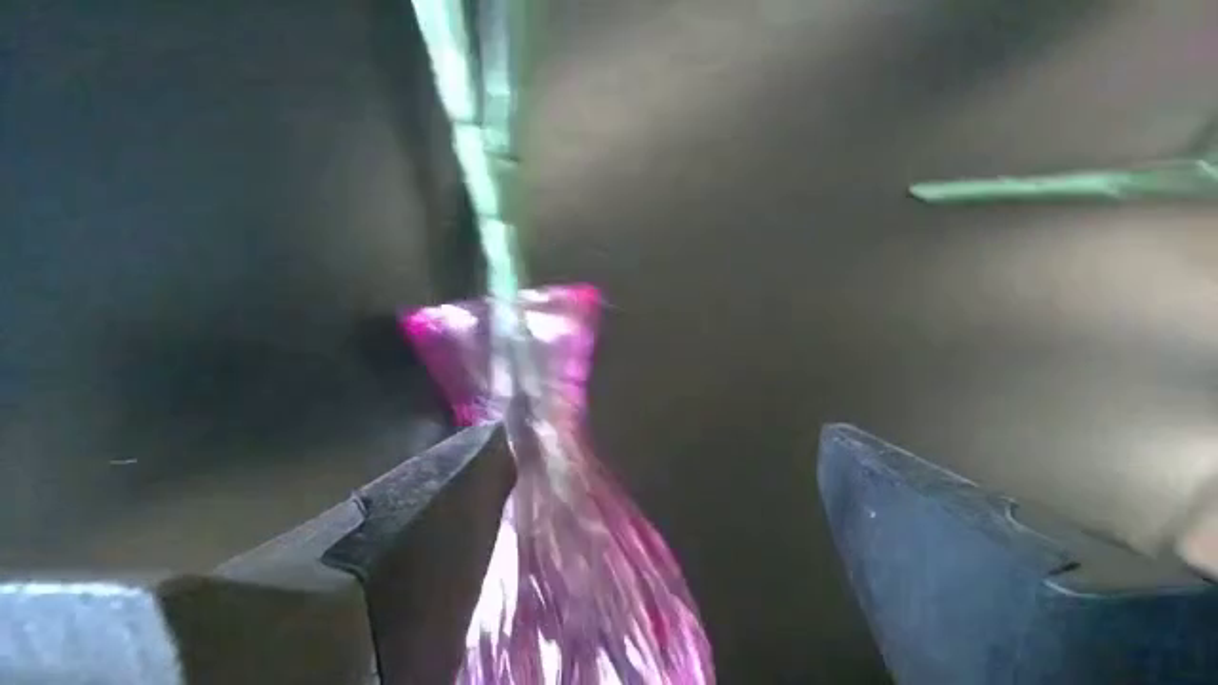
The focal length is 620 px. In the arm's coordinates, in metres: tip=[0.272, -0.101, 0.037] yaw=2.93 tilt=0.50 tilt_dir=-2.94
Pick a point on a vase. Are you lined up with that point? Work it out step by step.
Vase: pixel (573, 554)
Spot straight below the gripper: (572, 401)
Error right in the picture ≈ -0.011 m
Error up in the picture ≈ -0.025 m
Picture right, in the arm's axes = (cos(yaw), sin(yaw)) = (cos(2.93), sin(2.93)) = (-0.978, 0.210)
Picture up, in the arm's axes = (-sin(yaw), cos(yaw)) = (-0.210, -0.978)
Move = error right × picture right + error up × picture up = -0.011 × (-0.978, 0.210) + (-0.025) × (-0.210, -0.978) = (0.016, 0.022) m
Target = tip + move = (0.272, -0.101) + (0.016, 0.022) = (0.288, -0.079) m
Length of the move = √(0.016² + 0.022²) = 0.027 m
Lined up (within 0.02 m)? 0.027 ≥ 0.02, so no
